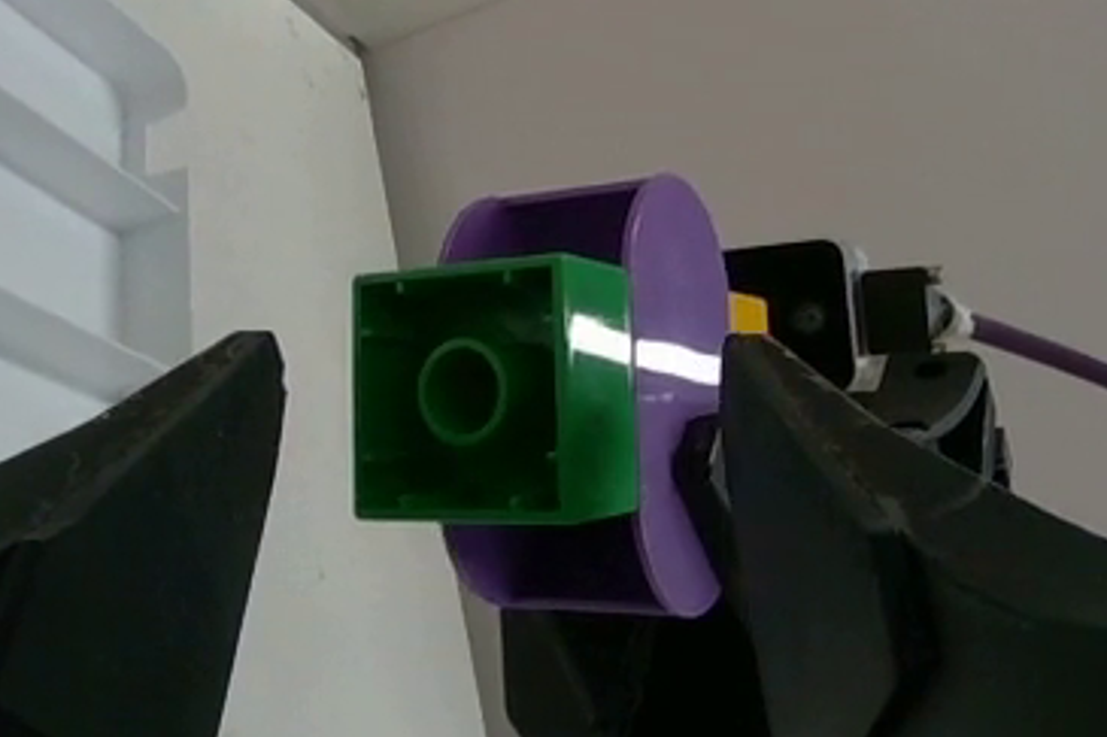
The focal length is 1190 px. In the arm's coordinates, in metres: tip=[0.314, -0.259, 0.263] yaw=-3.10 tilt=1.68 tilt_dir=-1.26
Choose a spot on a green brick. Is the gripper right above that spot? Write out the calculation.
Green brick: at (495, 386)
Where the gripper would land: (514, 355)
Offset right in the picture ≈ 0.003 m
Offset up in the picture ≈ -0.001 m
Picture right, in the arm's axes = (cos(yaw), sin(yaw)) = (cos(-3.10), sin(-3.10)) = (-0.999, -0.042)
Picture up, in the arm's axes = (-sin(yaw), cos(yaw)) = (0.042, -0.999)
Move = offset right × picture right + offset up × picture up = 0.003 × (-0.999, -0.042) + (-0.001) × (0.042, -0.999) = (-0.003, 0.001) m
Target = tip + move = (0.314, -0.259) + (-0.003, 0.001) = (0.311, -0.258) m
Length of the move = √((-0.003)² + 0.001²) = 0.003 m
Lined up (within 0.02 m)? 0.003 < 0.02, so yes
